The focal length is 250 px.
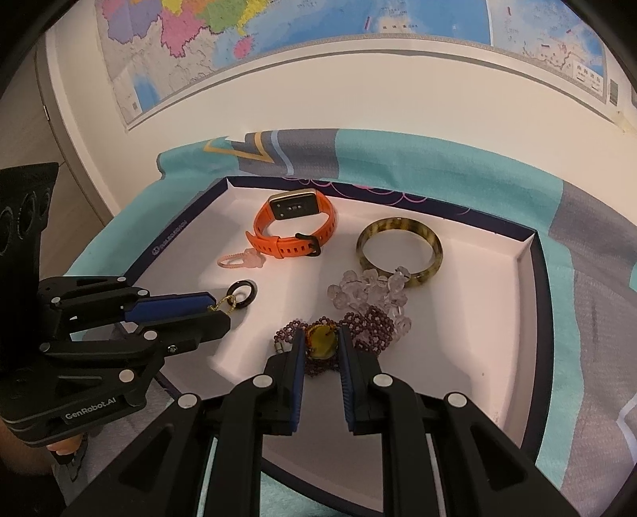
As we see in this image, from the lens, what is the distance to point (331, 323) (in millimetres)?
136

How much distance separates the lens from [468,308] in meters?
0.131

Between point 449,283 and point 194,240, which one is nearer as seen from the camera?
point 449,283

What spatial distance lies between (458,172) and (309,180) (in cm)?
14.5

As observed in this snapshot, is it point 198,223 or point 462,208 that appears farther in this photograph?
point 198,223

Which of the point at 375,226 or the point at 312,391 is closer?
the point at 312,391

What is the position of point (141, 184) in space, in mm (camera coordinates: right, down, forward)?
(-591, -303, 608)

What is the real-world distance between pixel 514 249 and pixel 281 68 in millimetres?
301

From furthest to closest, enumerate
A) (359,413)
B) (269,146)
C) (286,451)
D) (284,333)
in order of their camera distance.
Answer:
(269,146)
(284,333)
(286,451)
(359,413)

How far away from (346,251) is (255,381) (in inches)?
4.74

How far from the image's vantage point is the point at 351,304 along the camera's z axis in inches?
5.46

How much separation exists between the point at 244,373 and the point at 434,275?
0.132 metres

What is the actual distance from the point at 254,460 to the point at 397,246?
0.159 metres

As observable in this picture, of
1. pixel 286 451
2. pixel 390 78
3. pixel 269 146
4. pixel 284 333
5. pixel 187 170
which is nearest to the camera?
pixel 286 451

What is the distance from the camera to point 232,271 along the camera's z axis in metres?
0.184

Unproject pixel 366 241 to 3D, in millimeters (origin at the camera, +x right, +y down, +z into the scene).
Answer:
(35, -25, 179)

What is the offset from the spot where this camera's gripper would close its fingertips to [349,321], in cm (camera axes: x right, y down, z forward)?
(1.5, -1.2, 0.2)

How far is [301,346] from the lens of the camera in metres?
0.103

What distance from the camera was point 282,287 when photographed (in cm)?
16.5

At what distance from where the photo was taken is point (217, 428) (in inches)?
2.48

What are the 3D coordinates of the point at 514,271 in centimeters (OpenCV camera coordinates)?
(14.4, -0.3, 13.8)

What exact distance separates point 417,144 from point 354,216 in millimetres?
108

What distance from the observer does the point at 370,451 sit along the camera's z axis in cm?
9.4

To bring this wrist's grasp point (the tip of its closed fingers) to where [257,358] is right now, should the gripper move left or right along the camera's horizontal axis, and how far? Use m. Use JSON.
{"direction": "left", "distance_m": 0.038}

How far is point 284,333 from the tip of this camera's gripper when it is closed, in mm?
25

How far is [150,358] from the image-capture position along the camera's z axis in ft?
0.282

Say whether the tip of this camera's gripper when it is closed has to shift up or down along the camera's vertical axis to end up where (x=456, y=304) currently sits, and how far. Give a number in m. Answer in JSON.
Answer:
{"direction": "up", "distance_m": 0.019}
